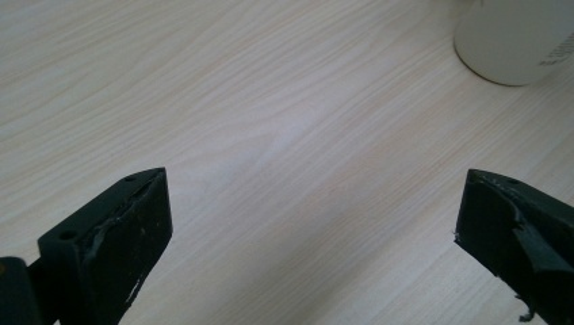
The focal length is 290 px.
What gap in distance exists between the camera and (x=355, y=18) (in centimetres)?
26.4

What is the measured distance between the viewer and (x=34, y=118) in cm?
22.2

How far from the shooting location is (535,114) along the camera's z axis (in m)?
0.225

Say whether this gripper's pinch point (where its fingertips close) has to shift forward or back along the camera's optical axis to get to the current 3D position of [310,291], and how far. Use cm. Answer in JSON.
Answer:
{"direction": "forward", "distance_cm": 6.1}

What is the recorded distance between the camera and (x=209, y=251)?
7.23 inches

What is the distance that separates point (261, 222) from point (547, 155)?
0.691ft

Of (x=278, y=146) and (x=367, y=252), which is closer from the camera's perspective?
(x=367, y=252)

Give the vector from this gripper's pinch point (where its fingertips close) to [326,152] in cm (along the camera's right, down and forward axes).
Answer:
(1.9, -1.5, 9.8)

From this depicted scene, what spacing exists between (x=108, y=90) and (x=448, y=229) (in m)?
0.270

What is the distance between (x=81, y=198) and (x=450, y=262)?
0.243 meters

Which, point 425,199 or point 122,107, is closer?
point 425,199

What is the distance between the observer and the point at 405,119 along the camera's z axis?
0.729 ft

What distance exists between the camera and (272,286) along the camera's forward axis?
0.176 m

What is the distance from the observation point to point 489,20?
213 mm

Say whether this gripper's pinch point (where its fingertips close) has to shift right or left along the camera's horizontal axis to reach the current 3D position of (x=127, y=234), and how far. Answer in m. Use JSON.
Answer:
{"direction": "left", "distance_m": 0.047}

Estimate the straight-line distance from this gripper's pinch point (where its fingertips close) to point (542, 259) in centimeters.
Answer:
7.1

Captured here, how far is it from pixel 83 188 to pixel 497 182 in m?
0.231

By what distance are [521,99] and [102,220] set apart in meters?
0.287

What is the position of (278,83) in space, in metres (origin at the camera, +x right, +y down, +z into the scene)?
(-0.007, -0.064, 0.235)

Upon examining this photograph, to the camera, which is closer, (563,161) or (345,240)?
(345,240)

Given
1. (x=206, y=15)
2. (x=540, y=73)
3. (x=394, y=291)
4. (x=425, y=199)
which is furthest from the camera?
(x=206, y=15)

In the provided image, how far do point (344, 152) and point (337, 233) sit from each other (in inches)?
2.30

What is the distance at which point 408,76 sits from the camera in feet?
0.783

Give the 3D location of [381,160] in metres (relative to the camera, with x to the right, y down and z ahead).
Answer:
(0.067, -0.002, 0.209)

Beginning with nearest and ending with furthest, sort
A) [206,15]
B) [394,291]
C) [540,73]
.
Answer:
[394,291], [540,73], [206,15]

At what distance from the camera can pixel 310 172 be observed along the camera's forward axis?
0.205 m

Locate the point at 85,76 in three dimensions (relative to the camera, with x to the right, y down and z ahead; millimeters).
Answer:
(-164, -70, 238)
